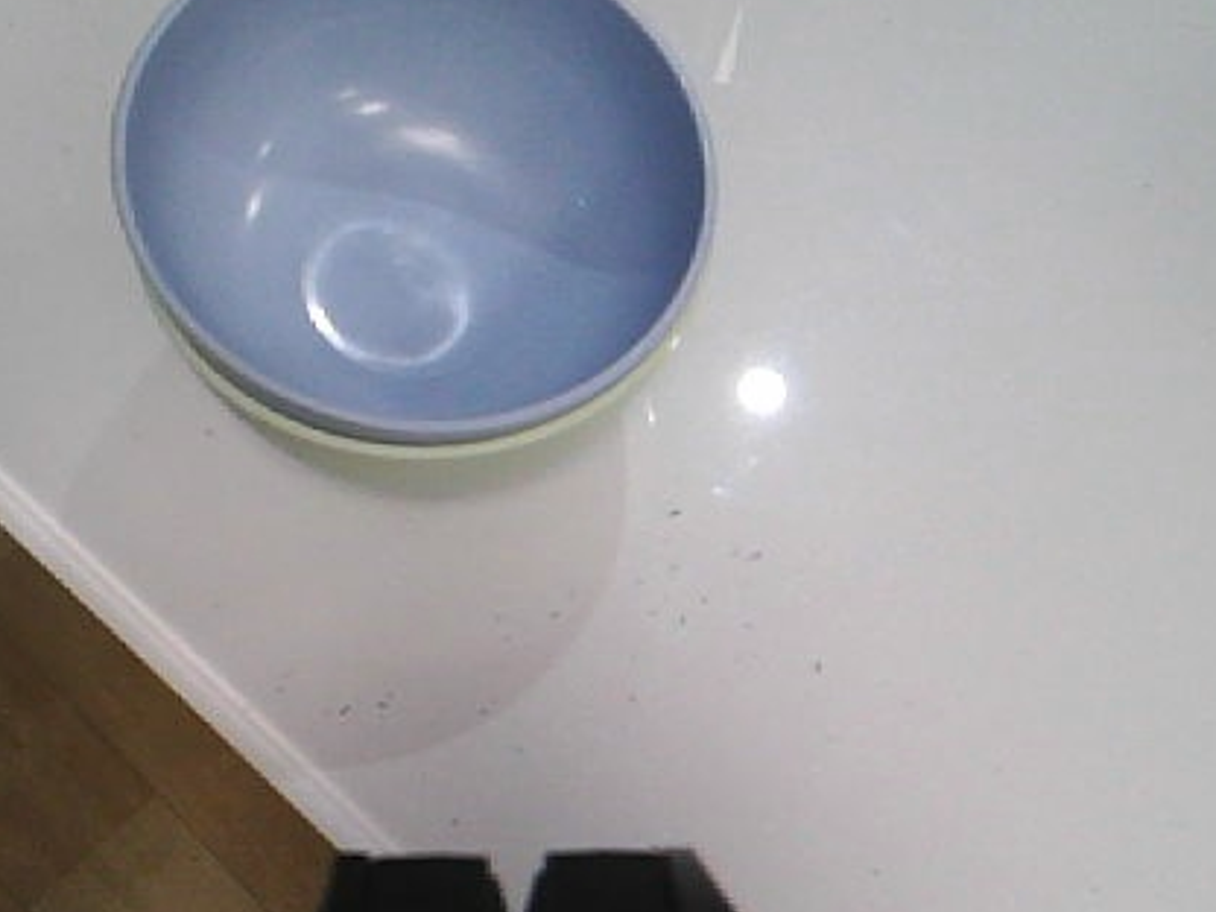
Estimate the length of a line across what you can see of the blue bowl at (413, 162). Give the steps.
True size ≈ 13.3 cm
Edge pixels: (115, 182), (708, 182)
Apparent size = 708 - 115 = 593 px
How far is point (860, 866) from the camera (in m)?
0.333
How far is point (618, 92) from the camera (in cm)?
35.2
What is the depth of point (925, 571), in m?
0.364
